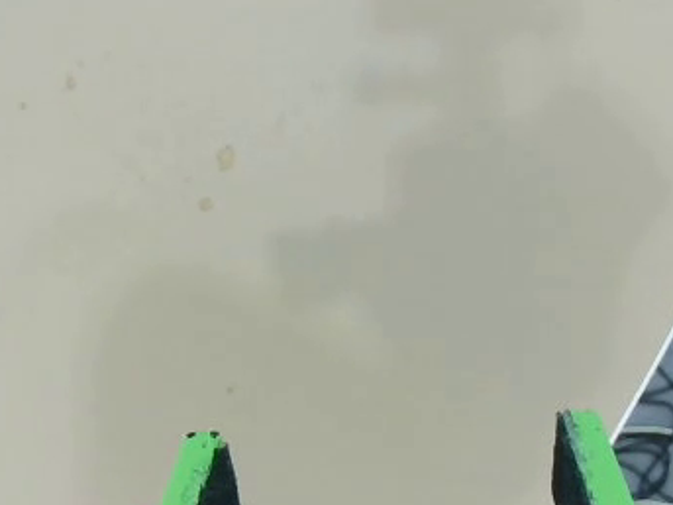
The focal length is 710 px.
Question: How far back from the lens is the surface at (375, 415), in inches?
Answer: 13.0 in

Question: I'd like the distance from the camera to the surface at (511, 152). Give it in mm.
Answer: 292 mm

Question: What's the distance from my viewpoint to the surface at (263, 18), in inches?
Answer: 11.1 in

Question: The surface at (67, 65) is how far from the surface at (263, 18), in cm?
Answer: 8.9 cm

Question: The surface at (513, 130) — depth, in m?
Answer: 0.290 m

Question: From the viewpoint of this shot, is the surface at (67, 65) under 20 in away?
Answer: yes

